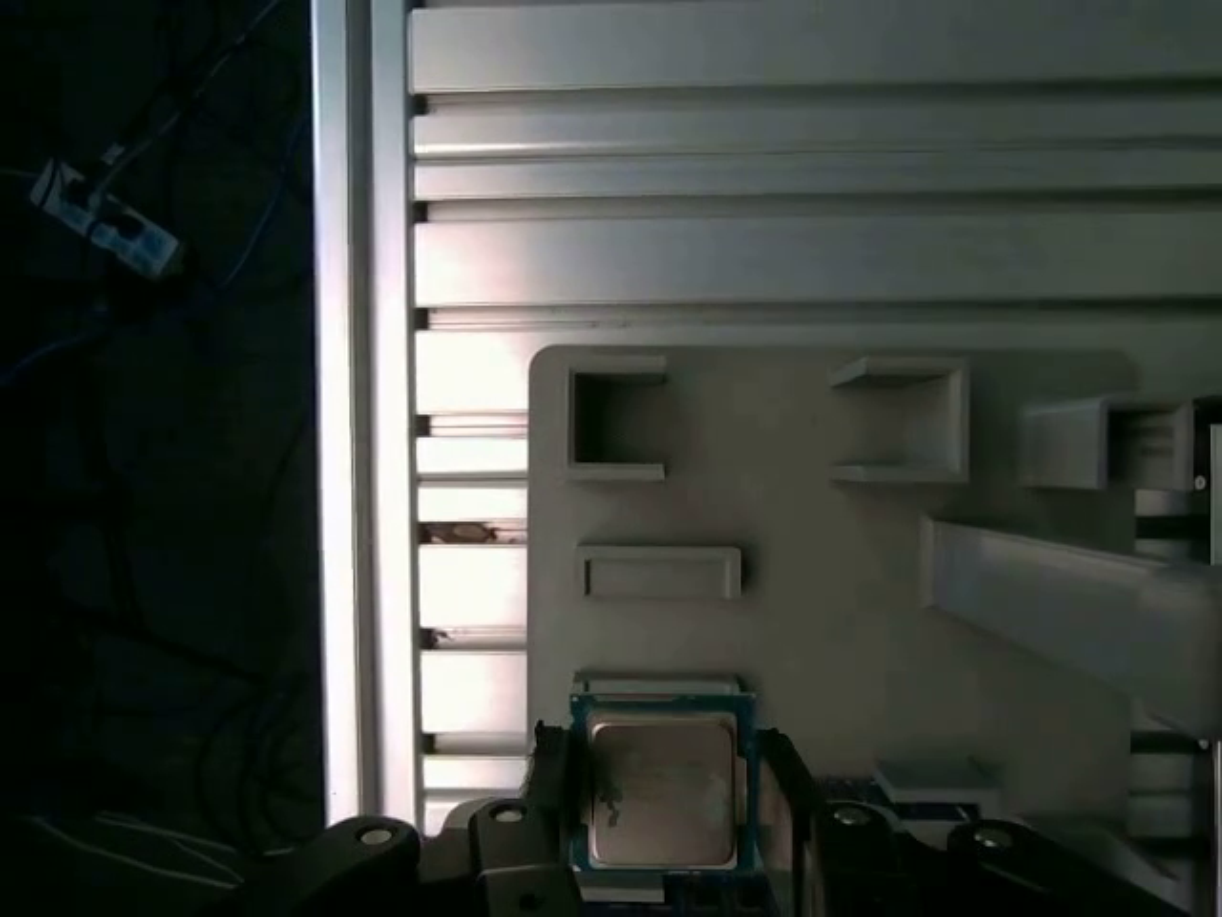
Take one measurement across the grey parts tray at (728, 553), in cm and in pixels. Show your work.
Real span ≈ 15.2 cm
Edge pixels: (824, 772), (834, 352)
Span in pixels = √((834 - 824)² + (772 - 352)²) = 420 px
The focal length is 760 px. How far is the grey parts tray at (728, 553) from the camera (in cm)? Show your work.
Depth = focal length · real span / span in pixels = 760 · 15.2 / 420 = 27.5 cm
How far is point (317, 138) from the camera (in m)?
0.28
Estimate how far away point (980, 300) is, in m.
0.28
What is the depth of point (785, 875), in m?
0.12
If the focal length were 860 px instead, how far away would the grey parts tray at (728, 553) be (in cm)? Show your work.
Depth = focal length · real span / span in pixels = 860 · 15.2 / 420 = 31.1 cm
